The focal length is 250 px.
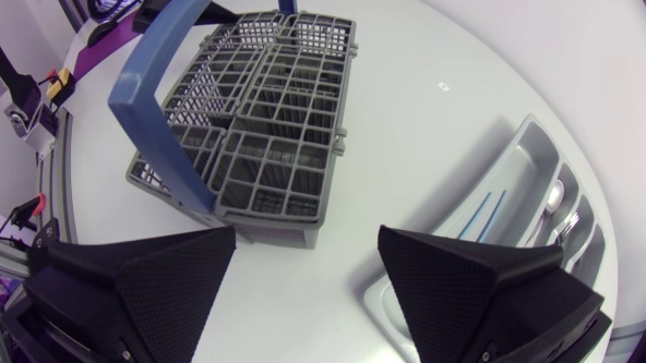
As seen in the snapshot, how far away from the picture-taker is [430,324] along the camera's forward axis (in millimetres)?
72

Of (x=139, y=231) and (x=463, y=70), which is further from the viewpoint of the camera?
(x=463, y=70)

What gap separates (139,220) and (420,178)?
1.155 ft

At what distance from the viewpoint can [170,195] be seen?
14.4cm

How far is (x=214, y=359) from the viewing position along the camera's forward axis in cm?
19.1

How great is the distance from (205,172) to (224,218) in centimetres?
3.2

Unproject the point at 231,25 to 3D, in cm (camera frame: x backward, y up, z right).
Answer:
(-21.0, 16.3, -9.4)

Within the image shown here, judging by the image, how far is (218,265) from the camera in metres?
0.096

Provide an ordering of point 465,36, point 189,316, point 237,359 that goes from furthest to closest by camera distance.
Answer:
point 465,36
point 237,359
point 189,316

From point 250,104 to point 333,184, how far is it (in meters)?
0.139

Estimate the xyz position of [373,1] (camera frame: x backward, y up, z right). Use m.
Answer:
(-0.463, 0.420, 0.126)

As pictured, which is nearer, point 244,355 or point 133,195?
point 244,355

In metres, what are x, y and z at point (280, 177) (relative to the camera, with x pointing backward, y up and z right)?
(-0.151, 0.003, -0.026)

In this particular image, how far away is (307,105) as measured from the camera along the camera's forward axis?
0.561 feet

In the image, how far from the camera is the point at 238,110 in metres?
0.163

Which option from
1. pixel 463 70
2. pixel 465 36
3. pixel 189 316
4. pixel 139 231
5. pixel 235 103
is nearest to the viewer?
pixel 189 316

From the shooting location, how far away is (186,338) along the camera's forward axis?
6.5 cm

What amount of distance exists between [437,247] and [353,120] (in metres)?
0.261

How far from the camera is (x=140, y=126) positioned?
0.232ft

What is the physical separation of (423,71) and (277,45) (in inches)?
10.82

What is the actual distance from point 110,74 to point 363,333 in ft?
2.148

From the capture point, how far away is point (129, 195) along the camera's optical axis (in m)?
0.257
